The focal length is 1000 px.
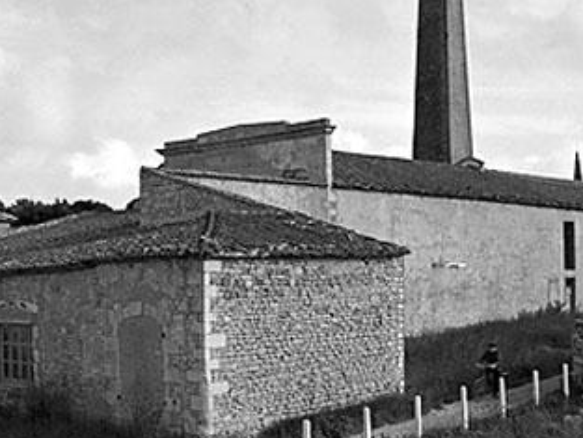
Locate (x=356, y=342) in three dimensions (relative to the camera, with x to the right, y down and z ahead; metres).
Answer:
(1.05, 1.99, 16.25)

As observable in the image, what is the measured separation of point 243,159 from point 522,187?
10.1 m

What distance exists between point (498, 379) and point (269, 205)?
16.6ft

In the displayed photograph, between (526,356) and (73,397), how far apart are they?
9551 millimetres

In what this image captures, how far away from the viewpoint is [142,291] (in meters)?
14.4

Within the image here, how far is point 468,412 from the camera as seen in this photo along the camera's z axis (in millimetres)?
15291

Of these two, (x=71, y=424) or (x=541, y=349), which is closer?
(x=71, y=424)

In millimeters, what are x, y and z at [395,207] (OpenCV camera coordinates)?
(2380, -252, 23167)

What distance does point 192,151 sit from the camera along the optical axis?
24598 mm

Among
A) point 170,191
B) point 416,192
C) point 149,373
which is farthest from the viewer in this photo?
point 416,192

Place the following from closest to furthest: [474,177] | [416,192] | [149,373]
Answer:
[149,373] → [416,192] → [474,177]

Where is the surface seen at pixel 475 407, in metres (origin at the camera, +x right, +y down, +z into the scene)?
(2.98, 3.05, 16.37)

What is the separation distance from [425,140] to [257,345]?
25.3 meters

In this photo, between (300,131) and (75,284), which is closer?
(75,284)

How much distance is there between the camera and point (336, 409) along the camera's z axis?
51.5ft

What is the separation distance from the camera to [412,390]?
17.7m

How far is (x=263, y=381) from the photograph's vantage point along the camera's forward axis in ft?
47.6

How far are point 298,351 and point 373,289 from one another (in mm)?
2160

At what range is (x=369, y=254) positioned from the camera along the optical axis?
16.5 metres

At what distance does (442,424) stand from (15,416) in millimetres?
7027

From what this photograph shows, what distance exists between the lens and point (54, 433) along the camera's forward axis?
48.8ft

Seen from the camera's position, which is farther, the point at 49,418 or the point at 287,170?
the point at 287,170

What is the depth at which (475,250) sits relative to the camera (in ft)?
83.4
